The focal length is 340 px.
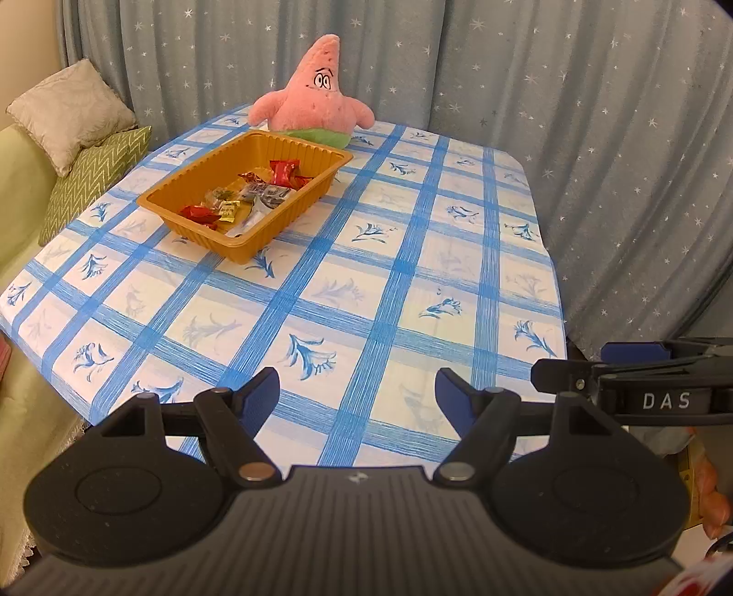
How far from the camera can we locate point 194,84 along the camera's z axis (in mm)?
891

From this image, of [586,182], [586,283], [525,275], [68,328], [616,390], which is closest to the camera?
[616,390]

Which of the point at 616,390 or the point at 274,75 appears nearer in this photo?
the point at 616,390

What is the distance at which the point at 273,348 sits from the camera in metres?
0.338

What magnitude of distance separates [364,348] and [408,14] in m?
0.762

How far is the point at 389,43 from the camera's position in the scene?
0.686m

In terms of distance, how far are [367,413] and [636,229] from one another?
3.311 feet

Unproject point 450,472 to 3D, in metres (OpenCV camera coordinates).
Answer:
(0.018, 0.036, 0.059)

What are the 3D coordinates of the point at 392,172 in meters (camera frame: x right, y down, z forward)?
(0.067, -0.225, 0.622)

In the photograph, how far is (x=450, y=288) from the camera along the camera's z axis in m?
0.420

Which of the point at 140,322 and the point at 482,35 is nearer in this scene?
the point at 140,322

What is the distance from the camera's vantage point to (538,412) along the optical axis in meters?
0.085

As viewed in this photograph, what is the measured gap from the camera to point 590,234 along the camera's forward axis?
902mm

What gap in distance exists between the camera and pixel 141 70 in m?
0.891

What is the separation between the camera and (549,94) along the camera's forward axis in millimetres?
662

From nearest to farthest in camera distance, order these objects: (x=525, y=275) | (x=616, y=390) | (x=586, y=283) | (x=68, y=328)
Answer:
1. (x=616, y=390)
2. (x=68, y=328)
3. (x=525, y=275)
4. (x=586, y=283)

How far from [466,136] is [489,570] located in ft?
3.213

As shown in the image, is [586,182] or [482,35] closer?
[482,35]

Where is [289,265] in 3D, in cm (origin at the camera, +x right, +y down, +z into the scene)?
(-8.6, -3.2, 42.4)

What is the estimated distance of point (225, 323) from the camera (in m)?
0.352

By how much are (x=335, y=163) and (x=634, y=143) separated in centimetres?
85.8

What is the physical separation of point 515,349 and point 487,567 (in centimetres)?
36.3

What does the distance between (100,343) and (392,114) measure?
82.4cm
